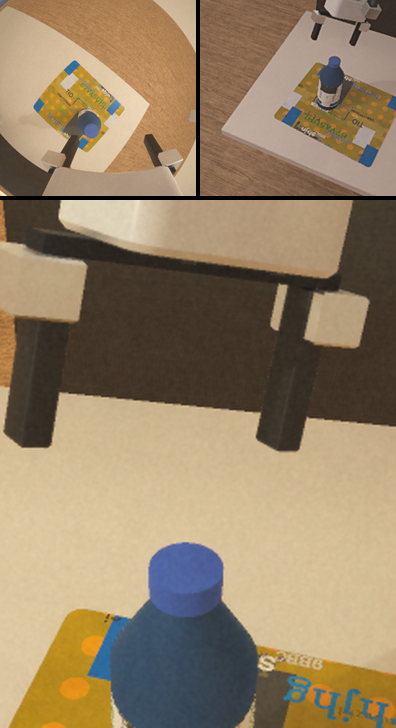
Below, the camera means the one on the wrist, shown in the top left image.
How long would a straight line from the bottle seen at (87, 120) to pixel (163, 115) be? Report lengths in cm. -> 184cm
How far are pixel (141, 145) and pixel (113, 110) from each other? Report lengths in cm. -> 147cm
Depth reading at pixel (161, 120)? Report lengths in cm. -> 147cm
Taking the bottle seen at (87, 120) as the closer one, how much farther is pixel (78, 160)? Report lengths in cm. -> 13cm
How far does the camera sit from pixel (141, 145)? Report lengths in cm. -> 138cm
